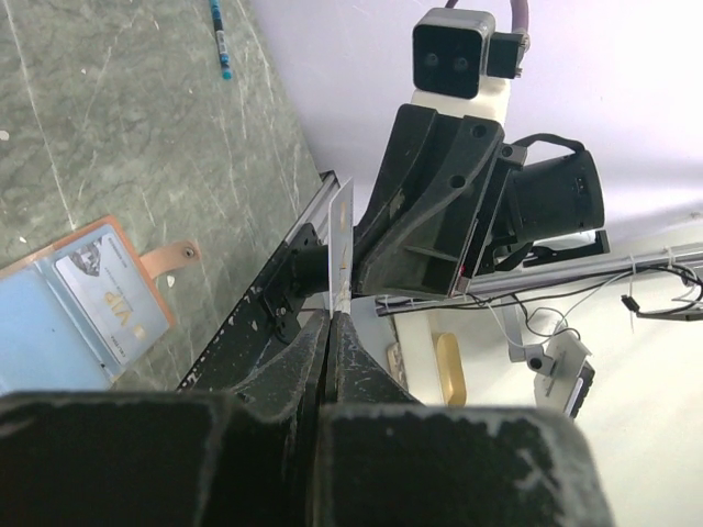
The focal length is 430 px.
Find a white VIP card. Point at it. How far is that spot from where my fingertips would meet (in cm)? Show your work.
Where the fingertips would meet: at (354, 320), depth ≈ 14.9 cm
White VIP card: at (99, 271), depth ≈ 30.4 cm
Ahead = object depth − fingertip depth = 30.4 − 14.9 = 15.5 cm
Right of the fingertips ≈ -18.0 cm
Down from the fingertips ≈ -1.5 cm
Distance = √(ahead² + right² + down²) = √(15.5² + (-18.0)² + (-1.5)²) = 23.8 cm
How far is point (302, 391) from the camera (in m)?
0.08
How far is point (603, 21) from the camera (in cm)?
62.3
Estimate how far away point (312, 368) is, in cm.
9.2
